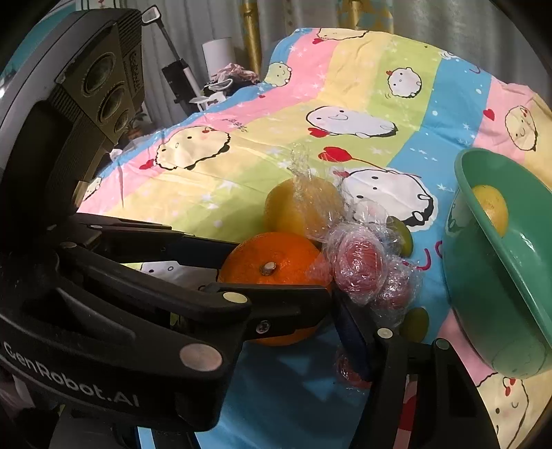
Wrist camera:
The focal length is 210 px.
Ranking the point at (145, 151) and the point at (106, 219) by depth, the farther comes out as the point at (145, 151).
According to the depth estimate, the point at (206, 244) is 5 in from the camera.
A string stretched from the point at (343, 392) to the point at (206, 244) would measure 5 in.
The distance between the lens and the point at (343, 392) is 4 in.
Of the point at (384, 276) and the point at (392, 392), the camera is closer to the point at (392, 392).
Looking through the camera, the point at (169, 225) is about 8 in away.
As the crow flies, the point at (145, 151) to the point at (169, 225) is 10 in.
